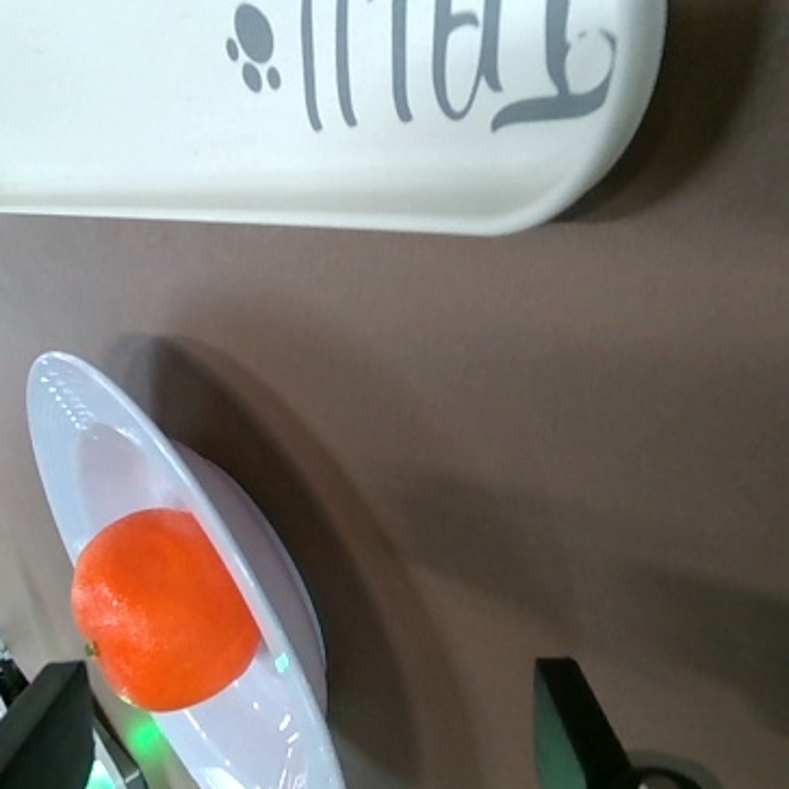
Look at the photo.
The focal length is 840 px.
Mirror this picture across its horizontal midline: is the orange located at (163,618) now right or left of centre? Left.
In photo terms, if a rope tied to the orange located at (163,618) is pulled leftwards, does the orange located at (163,618) move away from the centre or toward the centre? Away from the centre.
Imagine wiping the image blank with a sideways stroke beginning at the right border. Does the plate located at (256,748) vanish ahead of the centre point? No.
